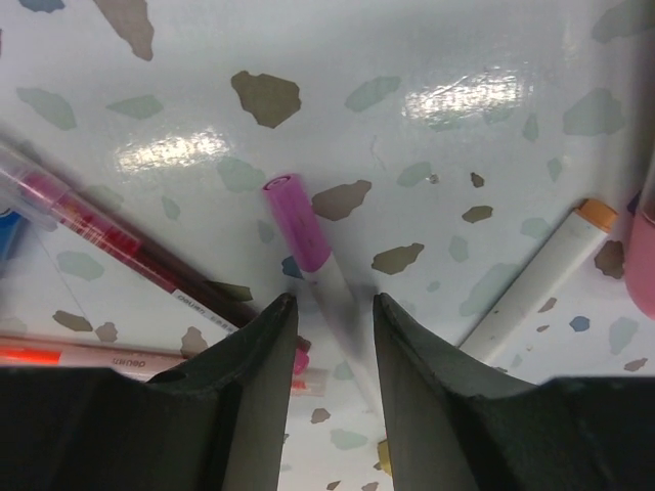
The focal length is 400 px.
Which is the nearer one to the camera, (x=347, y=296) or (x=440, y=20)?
(x=440, y=20)

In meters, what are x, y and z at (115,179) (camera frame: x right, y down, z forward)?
(-0.069, -0.023, 0.125)

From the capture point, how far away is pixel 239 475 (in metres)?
0.071

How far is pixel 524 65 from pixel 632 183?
59 mm

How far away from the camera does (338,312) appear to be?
0.494 feet

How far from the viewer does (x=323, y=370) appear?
0.171 metres

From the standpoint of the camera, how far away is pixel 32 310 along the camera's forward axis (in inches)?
5.80

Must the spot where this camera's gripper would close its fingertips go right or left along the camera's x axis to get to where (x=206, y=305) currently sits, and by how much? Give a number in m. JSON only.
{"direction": "left", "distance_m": 0.044}

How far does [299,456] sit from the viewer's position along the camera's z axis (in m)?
0.200

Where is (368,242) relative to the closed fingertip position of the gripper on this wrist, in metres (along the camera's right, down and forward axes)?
(0.013, -0.021, -0.008)

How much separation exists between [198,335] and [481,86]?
0.434ft

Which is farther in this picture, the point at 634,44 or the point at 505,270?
the point at 505,270

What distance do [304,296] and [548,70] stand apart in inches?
4.21

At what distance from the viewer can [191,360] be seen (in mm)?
85

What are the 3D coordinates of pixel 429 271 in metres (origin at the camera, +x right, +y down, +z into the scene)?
(0.035, 0.007, 0.149)

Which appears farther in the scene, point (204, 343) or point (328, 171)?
point (204, 343)

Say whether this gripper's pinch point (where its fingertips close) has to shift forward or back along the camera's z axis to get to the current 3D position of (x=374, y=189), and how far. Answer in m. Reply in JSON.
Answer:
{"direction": "back", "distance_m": 0.018}

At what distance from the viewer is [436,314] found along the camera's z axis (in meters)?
0.159

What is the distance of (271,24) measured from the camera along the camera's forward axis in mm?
106

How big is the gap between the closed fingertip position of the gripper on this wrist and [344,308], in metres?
0.006

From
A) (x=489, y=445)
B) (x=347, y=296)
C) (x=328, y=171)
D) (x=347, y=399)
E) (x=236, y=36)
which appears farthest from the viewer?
(x=347, y=399)

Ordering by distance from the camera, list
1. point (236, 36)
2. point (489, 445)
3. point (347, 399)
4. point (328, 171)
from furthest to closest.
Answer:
point (347, 399) > point (328, 171) > point (236, 36) > point (489, 445)

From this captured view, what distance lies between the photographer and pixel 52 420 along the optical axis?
0.032 metres

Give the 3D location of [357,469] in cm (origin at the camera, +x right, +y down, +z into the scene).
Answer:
(1.1, 11.3, 20.8)

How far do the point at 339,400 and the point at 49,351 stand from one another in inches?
4.64

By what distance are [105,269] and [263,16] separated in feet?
0.323

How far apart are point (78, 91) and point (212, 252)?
0.199ft
